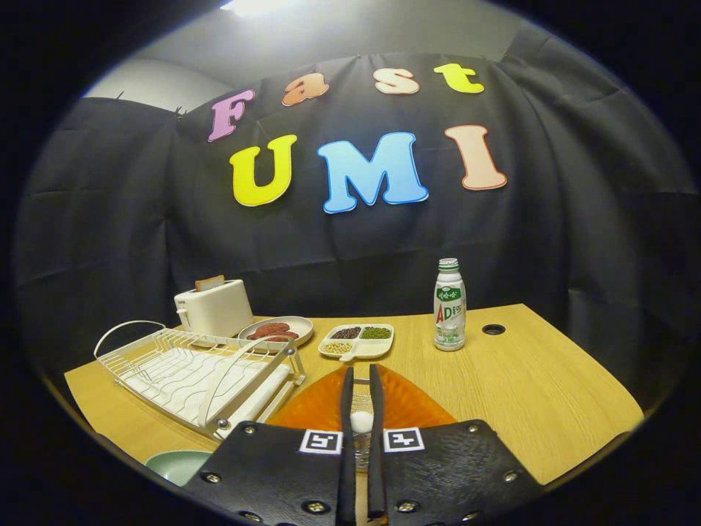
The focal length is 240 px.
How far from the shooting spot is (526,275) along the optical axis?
2.059 feet

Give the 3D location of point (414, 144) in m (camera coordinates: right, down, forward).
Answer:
(0.199, -0.443, 0.666)

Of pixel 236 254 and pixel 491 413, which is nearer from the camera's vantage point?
pixel 491 413

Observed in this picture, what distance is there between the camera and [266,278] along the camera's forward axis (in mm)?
811

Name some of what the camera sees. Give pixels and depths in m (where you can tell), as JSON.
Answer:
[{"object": "wall", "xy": [584, 204]}, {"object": "rack", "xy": [197, 369], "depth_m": 0.362}, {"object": "table", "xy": [534, 388], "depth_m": 0.218}, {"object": "orange basket", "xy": [402, 405]}, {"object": "white spoon handle", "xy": [361, 421]}, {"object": "bottle", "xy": [450, 305], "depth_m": 0.383}]

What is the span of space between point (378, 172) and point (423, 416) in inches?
29.22

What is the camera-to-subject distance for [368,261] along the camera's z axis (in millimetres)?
742

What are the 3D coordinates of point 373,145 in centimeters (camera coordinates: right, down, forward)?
(6.9, -44.3, 69.2)

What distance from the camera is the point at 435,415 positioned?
0.076 m

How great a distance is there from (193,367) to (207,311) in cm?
17.9

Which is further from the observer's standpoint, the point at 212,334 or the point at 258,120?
the point at 258,120

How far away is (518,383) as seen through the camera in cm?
24.2

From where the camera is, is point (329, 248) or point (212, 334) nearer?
point (212, 334)

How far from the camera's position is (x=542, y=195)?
1.832ft

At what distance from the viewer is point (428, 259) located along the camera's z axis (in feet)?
2.308

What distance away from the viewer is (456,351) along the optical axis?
0.384 m

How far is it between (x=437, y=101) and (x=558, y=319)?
0.988 m

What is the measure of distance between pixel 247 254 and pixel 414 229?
1.915 ft
